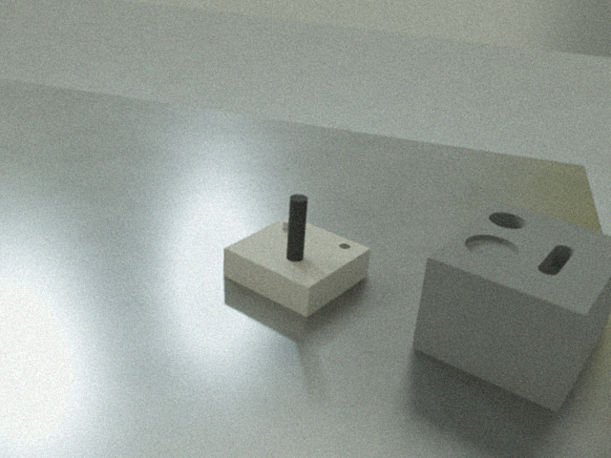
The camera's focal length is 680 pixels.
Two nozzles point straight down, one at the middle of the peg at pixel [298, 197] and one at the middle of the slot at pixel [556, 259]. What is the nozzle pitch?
6 in
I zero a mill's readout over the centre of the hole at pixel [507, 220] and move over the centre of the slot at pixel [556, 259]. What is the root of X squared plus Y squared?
2 in
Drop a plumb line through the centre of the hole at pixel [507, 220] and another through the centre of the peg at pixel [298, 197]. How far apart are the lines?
5 in
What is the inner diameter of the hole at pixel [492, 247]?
1 in
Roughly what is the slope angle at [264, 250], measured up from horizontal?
0°
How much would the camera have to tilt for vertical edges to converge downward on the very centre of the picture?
63°
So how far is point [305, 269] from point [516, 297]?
5 in
